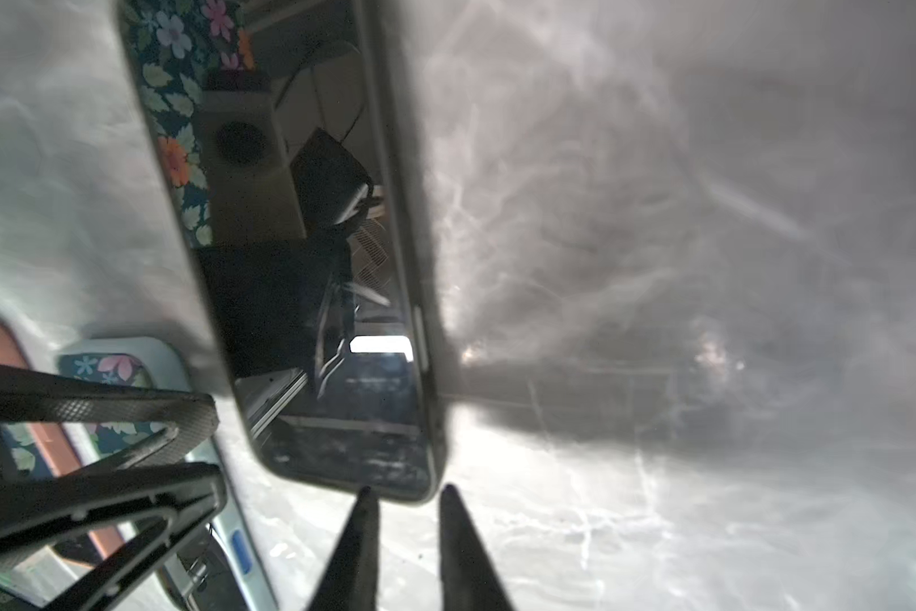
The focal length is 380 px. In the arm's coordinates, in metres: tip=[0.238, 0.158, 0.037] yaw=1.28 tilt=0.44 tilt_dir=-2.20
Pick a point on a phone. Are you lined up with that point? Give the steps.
Phone: at (261, 70)
Where the gripper would land: (427, 448)
Gap right in the picture ≈ -0.049 m
Gap up in the picture ≈ 0.096 m
Picture right, in the arm's axes = (cos(yaw), sin(yaw)) = (cos(1.28), sin(1.28)) = (0.287, 0.958)
Picture up, in the arm's axes = (-sin(yaw), cos(yaw)) = (-0.958, 0.287)
Move = gap right × picture right + gap up × picture up = -0.049 × (0.287, 0.958) + 0.096 × (-0.958, 0.287) = (-0.106, -0.019) m
Goal = tip + move = (0.238, 0.158) + (-0.106, -0.019) = (0.132, 0.139) m
Distance to move = √((-0.106)² + (-0.019)²) = 0.108 m
Lined up (within 0.02 m)? 0.108 ≥ 0.02, so no
